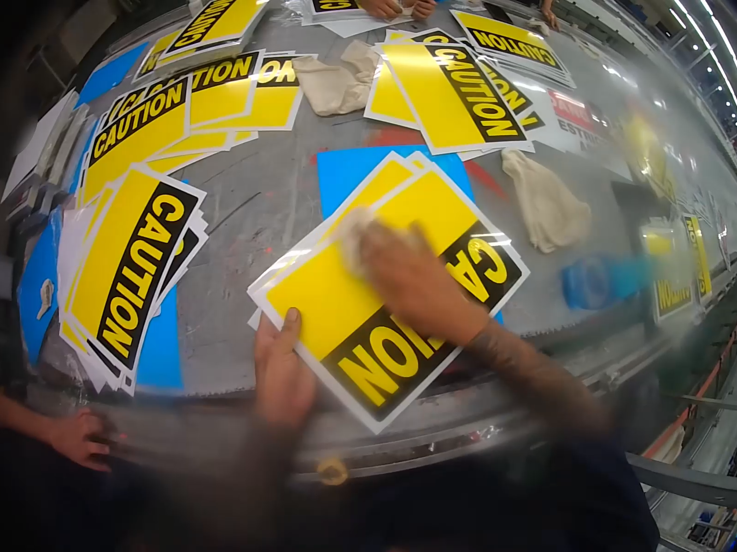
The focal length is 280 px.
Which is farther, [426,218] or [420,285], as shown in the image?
[426,218]

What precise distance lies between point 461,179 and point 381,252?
0.658 feet

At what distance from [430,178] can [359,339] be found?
272mm

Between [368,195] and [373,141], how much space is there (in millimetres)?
117

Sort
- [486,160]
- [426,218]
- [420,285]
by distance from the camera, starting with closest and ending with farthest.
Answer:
[420,285] → [426,218] → [486,160]

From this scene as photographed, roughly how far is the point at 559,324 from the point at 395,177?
37.8cm

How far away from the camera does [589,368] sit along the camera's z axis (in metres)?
0.39

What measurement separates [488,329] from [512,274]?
13.7 cm

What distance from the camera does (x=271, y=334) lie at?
0.33 meters

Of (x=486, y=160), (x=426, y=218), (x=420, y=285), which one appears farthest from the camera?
(x=486, y=160)

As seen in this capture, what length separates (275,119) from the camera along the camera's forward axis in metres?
0.44

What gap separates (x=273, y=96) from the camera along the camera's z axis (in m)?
0.44

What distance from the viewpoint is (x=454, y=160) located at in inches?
17.60

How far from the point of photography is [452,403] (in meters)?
0.37

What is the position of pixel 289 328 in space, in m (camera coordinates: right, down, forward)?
(-0.098, 0.064, 0.336)

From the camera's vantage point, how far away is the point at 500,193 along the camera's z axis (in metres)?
0.45

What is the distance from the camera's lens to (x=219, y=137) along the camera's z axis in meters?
0.42

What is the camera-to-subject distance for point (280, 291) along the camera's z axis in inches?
13.77

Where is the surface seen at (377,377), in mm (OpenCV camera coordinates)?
(10, 134, 359)

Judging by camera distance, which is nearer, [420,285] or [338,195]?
[420,285]

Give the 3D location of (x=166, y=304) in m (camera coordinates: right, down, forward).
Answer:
(-0.327, 0.045, 0.368)

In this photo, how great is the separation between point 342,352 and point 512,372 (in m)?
0.22
